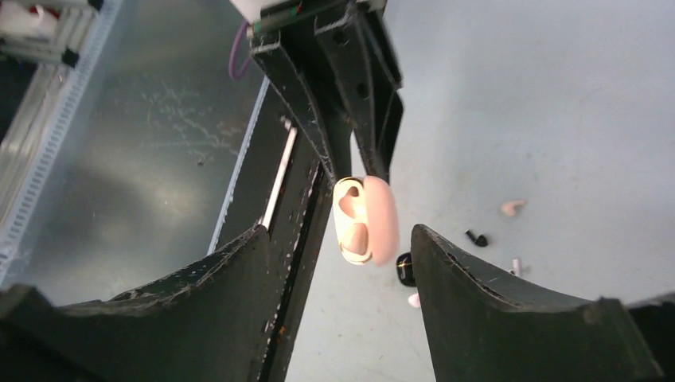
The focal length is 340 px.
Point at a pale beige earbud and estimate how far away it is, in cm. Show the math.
Position in the image: (364, 206)
Endpoints: (361, 180), (370, 258)
Size in pixels = √((370 - 361)² + (258 - 180)²) = 79 px
Real size ≈ 4.7 cm
Depth = focal length · real size / size in pixels = 340 · 4.7 / 79 = 20.2 cm
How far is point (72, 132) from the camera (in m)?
0.596
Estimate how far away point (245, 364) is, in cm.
11.3
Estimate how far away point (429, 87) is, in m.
0.508
